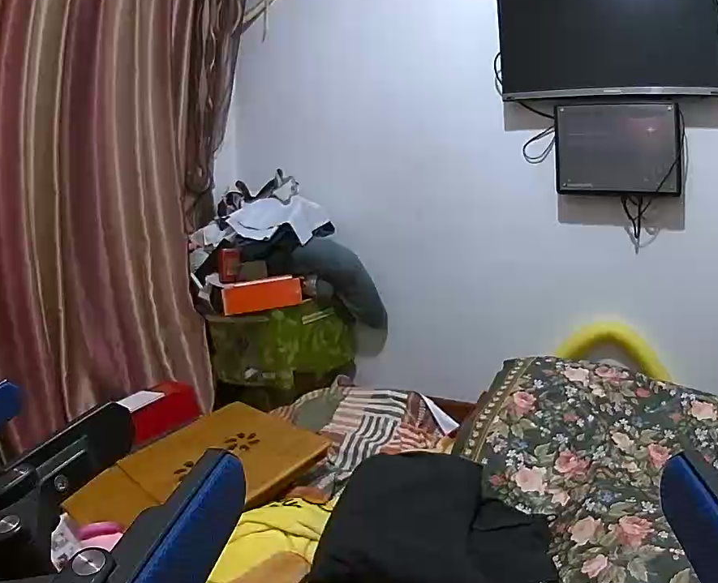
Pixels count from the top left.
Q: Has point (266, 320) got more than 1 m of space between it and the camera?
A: Yep.
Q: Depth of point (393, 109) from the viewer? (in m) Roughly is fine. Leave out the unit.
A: 1.8
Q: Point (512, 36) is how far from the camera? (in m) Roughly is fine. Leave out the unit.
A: 1.4
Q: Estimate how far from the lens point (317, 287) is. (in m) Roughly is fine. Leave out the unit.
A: 1.8
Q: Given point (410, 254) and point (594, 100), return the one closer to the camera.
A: point (594, 100)
